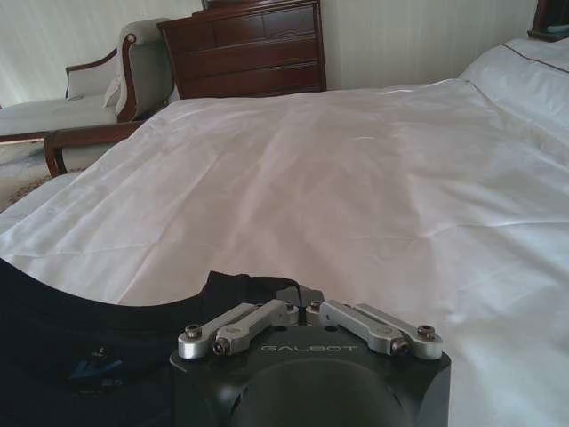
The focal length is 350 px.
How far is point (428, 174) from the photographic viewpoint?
57.3 cm

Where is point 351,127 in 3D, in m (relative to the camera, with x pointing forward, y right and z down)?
(0.816, 0.169, -0.209)

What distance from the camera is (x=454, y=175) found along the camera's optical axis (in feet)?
1.784

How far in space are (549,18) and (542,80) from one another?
93.38 inches

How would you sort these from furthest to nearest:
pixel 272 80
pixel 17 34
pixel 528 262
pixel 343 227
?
pixel 17 34 > pixel 272 80 > pixel 343 227 > pixel 528 262

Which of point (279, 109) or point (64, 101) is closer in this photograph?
point (279, 109)

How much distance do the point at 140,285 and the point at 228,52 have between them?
2425mm

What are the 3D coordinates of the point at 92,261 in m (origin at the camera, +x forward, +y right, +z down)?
(0.513, -0.278, 0.067)

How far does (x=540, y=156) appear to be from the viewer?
58.2 cm

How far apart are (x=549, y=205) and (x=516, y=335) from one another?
22.7 cm

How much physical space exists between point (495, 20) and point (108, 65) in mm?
3145

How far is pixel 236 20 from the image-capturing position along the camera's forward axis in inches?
94.02

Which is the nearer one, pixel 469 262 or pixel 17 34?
pixel 469 262

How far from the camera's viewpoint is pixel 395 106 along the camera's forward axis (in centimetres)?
94.8

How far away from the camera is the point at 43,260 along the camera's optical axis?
54.2 centimetres

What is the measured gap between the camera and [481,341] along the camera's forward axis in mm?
317

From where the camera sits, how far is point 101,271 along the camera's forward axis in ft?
1.590
